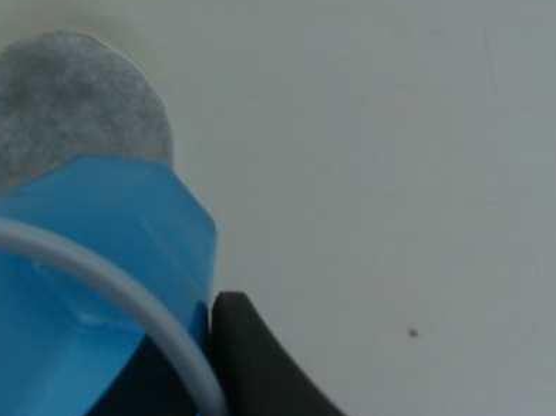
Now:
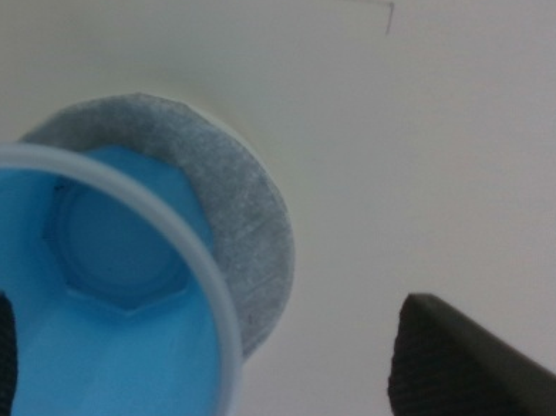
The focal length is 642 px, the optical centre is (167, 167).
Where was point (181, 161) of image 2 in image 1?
[91, 76]
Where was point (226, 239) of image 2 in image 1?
[125, 132]
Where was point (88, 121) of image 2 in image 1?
[25, 49]
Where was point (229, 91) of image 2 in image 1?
[124, 25]
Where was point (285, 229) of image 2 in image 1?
[168, 125]
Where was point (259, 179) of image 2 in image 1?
[148, 88]
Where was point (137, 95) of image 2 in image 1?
[59, 29]
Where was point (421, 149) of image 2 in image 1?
[258, 63]
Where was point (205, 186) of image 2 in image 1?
[109, 94]
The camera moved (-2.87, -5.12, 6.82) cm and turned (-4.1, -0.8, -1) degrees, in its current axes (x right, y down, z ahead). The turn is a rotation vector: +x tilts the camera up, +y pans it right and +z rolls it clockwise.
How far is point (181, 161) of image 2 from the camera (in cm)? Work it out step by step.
Match in image 1: (91, 76)
Lens distortion: small
Without the rotation = (91, 76) rotated by (4.1, 0.8, 1) degrees = (101, 27)
Disparity in y = 27 - 161 = -134 px
Pixels from centre = 27 - 167 = -140 px
Depth = (focal length × move down - pixels from centre × move ahead) / disparity = (642 × (-5.12) - (-140) × 6.82) / (-134) = (-3287.04 - (-954.8)) / (-134) = -2332.24 / (-134) = 17.4 cm
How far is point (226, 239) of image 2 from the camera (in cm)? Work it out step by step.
Match in image 1: (125, 132)
Lens distortion: small
Without the rotation = (125, 132) rotated by (4.1, 0.8, 1) degrees = (135, 85)
Disparity in y = 85 - 239 = -154 px
Pixels from centre = 85 - 167 = -82 px
Depth = (focal length × move down - pixels from centre × move ahead) / disparity = (642 × (-5.12) - (-82) × 6.82) / (-154) = (-3287.04 - (-559.24)) / (-154) = -2727.8 / (-154) = 17.7 cm
